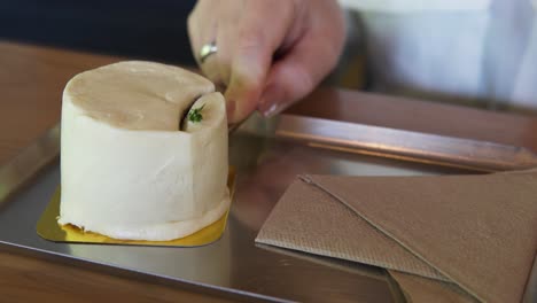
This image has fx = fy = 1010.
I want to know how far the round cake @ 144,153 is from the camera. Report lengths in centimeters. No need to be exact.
47 centimeters
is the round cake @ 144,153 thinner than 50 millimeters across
no
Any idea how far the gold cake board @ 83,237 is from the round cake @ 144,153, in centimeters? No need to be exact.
5 centimeters
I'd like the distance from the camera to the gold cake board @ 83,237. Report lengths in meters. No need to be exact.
0.49 meters
